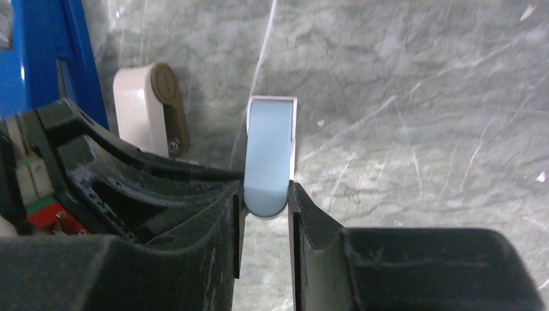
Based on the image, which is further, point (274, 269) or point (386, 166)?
point (274, 269)

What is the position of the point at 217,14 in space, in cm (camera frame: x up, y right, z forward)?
(8.4, -3.7, 16.9)

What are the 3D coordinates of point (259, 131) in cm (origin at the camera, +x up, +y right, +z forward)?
(1.1, -1.0, 14.1)

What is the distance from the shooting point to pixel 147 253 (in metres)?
0.04

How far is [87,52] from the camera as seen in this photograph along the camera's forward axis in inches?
7.39

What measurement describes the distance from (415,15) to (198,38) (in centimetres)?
12.7

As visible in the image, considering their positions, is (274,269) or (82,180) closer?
(82,180)

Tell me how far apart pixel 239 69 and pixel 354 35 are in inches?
2.82

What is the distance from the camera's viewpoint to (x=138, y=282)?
0.04 m

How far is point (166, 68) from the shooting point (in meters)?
0.17

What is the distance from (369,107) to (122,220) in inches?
5.58

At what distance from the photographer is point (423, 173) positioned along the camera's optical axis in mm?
178

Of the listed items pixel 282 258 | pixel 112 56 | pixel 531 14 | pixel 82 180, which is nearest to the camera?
pixel 82 180

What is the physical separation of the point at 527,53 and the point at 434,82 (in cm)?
4.6

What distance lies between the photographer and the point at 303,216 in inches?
3.70

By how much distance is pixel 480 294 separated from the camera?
29 millimetres

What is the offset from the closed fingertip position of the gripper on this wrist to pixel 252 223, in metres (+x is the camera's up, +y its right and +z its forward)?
(-0.035, -0.015, 0.068)

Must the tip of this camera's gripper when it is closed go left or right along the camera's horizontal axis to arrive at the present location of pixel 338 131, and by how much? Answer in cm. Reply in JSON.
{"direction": "right", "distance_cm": 4.4}

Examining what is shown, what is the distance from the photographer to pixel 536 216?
0.571 ft

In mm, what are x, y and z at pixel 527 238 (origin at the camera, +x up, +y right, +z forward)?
(-54, 161, 180)

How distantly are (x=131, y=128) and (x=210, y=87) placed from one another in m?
0.06

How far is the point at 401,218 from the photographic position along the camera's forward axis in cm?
19.2

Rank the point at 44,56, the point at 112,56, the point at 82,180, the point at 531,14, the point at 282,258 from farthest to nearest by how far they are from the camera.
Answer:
1. the point at 282,258
2. the point at 112,56
3. the point at 44,56
4. the point at 531,14
5. the point at 82,180

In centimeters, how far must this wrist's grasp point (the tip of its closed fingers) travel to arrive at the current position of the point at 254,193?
1.5

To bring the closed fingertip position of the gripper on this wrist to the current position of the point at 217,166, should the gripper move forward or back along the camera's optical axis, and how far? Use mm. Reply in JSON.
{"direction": "forward", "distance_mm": 56}

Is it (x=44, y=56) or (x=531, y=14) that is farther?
(x=44, y=56)

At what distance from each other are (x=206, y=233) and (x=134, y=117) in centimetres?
11.3
